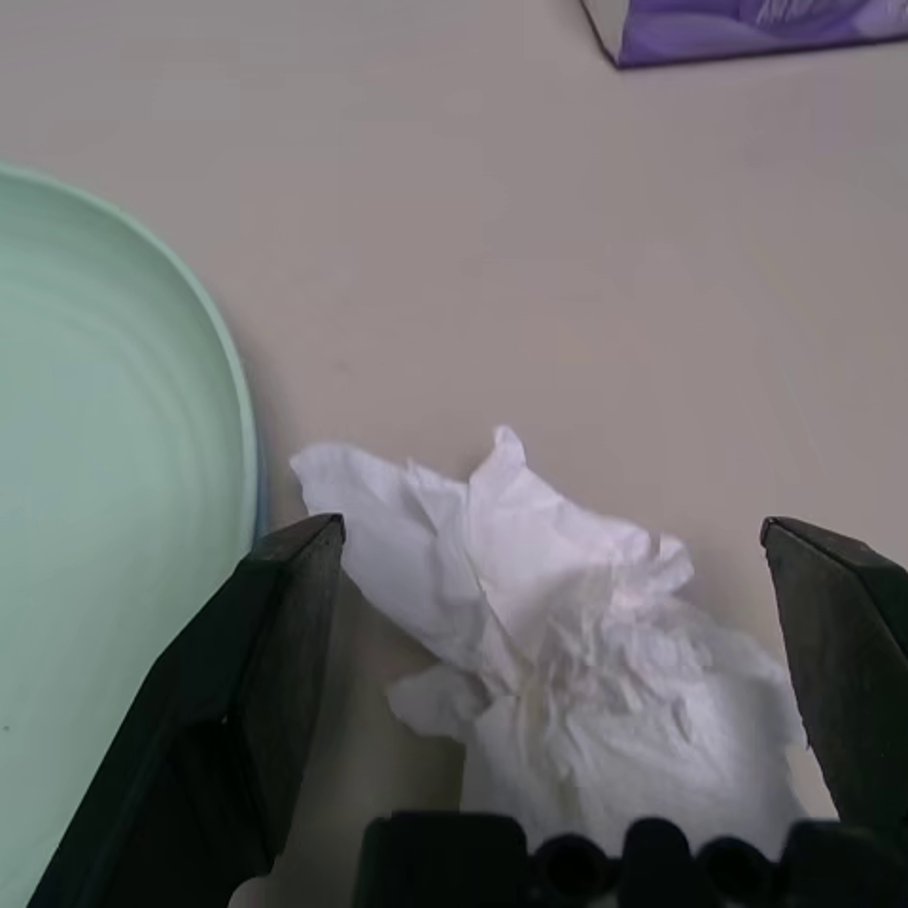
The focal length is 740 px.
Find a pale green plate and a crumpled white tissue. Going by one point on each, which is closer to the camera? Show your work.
Pale green plate: at (48, 511), depth: about 15.8 cm
Crumpled white tissue: at (549, 651), depth: about 12.4 cm
Comparison: 12.4 < 15.8
Closer: crumpled white tissue
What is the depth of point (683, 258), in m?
0.21
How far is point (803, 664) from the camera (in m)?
0.10
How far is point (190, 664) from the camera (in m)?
0.08
